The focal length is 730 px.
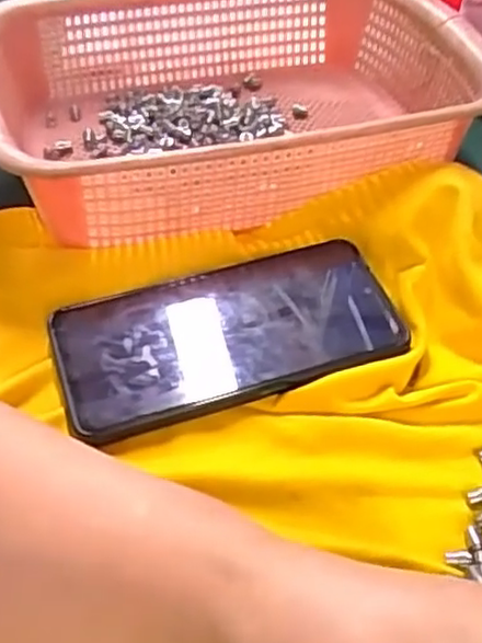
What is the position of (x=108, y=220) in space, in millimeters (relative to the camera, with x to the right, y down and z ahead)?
(-69, -53, 384)

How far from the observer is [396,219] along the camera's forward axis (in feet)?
1.256

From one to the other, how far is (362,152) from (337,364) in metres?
0.123

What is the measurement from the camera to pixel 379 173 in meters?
0.400

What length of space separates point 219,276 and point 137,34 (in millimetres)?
237

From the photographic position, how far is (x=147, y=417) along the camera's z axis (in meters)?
0.323

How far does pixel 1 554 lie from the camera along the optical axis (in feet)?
0.707

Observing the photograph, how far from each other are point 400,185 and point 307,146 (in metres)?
0.057

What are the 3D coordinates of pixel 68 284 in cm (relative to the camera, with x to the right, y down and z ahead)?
(-8.9, -1.9, 37.9)

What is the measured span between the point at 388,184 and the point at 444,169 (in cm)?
2.9

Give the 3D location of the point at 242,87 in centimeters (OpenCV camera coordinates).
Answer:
(0.1, -17.1, 54.1)

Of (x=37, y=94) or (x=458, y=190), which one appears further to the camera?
(x=37, y=94)

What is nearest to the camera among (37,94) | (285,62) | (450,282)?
(450,282)

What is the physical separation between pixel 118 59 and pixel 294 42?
131 mm

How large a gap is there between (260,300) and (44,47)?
0.856ft

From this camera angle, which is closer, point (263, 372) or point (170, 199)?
point (263, 372)

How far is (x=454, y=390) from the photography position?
1.119 feet

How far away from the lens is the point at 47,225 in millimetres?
405

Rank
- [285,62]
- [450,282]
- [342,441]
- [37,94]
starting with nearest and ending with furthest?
[342,441]
[450,282]
[37,94]
[285,62]

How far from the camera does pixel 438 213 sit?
37.4 centimetres

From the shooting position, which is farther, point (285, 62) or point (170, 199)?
point (285, 62)

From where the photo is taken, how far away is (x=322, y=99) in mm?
536

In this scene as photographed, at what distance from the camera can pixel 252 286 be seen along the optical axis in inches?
14.68
